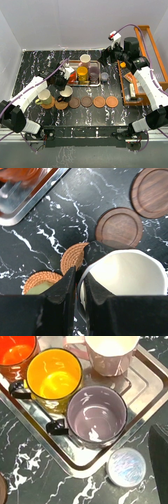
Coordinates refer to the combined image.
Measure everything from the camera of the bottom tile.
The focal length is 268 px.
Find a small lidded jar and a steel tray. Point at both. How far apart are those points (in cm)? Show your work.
Small lidded jar: pixel (128, 467), depth: about 39.5 cm
Steel tray: pixel (155, 379), depth: about 49.4 cm
Gap in the image plane: about 15.3 cm
Depth gap = 49.4 - 39.5 = 9.9 cm
Distance = sqrt(gap in the image plane^2 + depth gap^2) = sqrt(15.3^2 + 9.9^2) = 18.2 cm
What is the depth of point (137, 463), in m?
0.395
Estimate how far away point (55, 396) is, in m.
0.478
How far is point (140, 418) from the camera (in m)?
0.465
